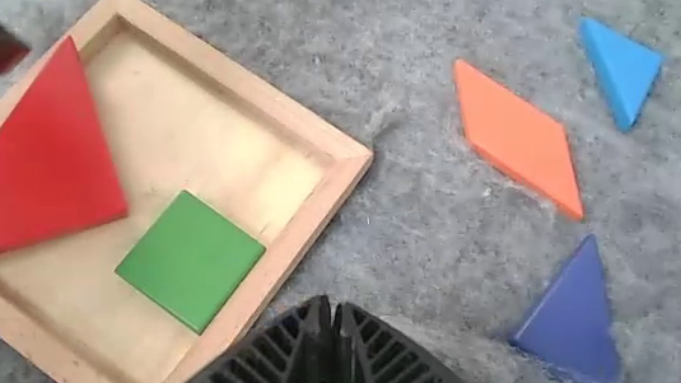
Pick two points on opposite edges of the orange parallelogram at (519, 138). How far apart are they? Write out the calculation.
Physical span ~ 2.7 cm
Edge pixels: (499, 170), (539, 109)
Span in pixels = sqrt((539 - 499)**2 + (170 - 109)**2) = 73 px
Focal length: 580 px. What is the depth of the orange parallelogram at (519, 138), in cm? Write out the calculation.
Distance from the camera = focal length * physical span / span in pixels = 580 * 2.7 / 73 = 21.5 cm
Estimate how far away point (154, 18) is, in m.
0.22
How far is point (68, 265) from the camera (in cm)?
19.6
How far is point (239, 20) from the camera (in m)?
0.23
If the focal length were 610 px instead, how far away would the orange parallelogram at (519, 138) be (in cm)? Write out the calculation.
Distance from the camera = focal length * physical span / span in pixels = 610 * 2.7 / 73 = 22.6 cm
